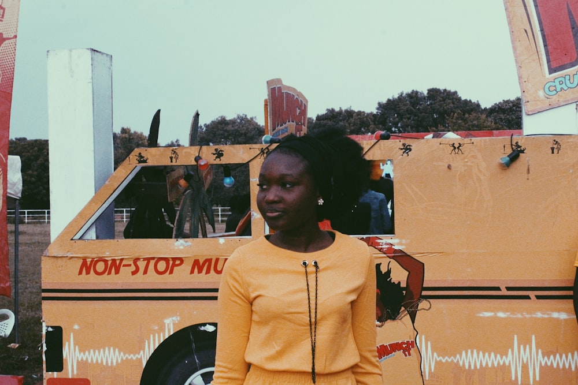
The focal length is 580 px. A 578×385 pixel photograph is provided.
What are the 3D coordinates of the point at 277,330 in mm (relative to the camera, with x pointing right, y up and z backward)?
(-35, -407, -1721)

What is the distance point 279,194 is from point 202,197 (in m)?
2.74

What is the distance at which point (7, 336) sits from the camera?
270 inches

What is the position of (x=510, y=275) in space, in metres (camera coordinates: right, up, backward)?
(1.42, -0.53, -3.75)

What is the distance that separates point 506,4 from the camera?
6.07 metres

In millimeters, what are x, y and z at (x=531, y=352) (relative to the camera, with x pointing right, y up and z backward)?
(1559, -1030, -3758)

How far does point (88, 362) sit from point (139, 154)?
146 cm

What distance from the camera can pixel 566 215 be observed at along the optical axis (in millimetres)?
3748

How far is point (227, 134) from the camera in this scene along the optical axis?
32.3m

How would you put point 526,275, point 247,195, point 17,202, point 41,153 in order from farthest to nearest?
1. point 41,153
2. point 17,202
3. point 247,195
4. point 526,275

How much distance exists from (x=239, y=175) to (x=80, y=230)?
1047 cm

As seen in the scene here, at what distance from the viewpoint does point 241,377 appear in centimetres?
175

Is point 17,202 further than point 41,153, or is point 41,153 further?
point 41,153

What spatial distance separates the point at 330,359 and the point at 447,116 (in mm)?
28191

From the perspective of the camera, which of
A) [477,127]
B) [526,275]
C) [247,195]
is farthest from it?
[477,127]

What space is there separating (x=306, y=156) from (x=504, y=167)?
2.35 meters

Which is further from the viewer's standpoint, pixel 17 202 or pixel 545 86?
pixel 17 202

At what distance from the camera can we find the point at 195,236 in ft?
13.9

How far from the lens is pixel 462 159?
383 cm

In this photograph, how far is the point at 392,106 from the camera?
29156mm

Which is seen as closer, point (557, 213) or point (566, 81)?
point (557, 213)

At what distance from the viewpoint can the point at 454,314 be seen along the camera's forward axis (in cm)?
378

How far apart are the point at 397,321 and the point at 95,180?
2.35m
